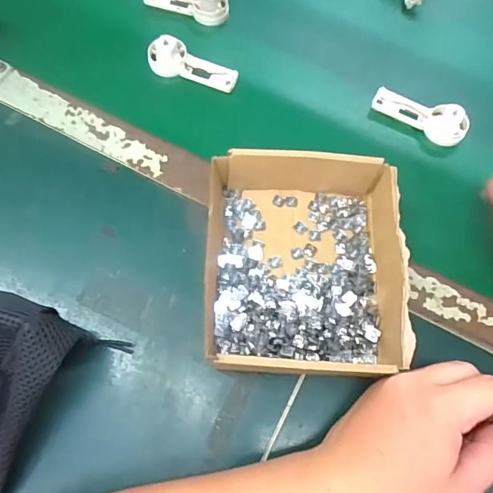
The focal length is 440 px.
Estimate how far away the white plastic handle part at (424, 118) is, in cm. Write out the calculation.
Edges: (370, 106), (469, 129)
Actual span ≈ 10.1 cm
Span in pixels = √((469 - 370)² + (129 - 106)²) = 102 px
Distance from the camera = focal length × actual span / span in pixels = 440 × 10.1 / 102 = 43.6 cm
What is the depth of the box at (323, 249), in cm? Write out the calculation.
Edges: (306, 151), (306, 372)
Actual span ≈ 17.7 cm
Span in pixels = 372 - 151 = 221 px
Distance from the camera = focal length × actual span / span in pixels = 440 × 17.7 / 221 = 35.2 cm
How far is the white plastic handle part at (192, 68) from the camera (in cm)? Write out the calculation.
Edges: (148, 45), (232, 90)
Actual span ≈ 9.8 cm
Span in pixels = √((232 - 148)² + (90 - 45)²) = 95 px
Distance from the camera = focal length × actual span / span in pixels = 440 × 9.8 / 95 = 45.4 cm
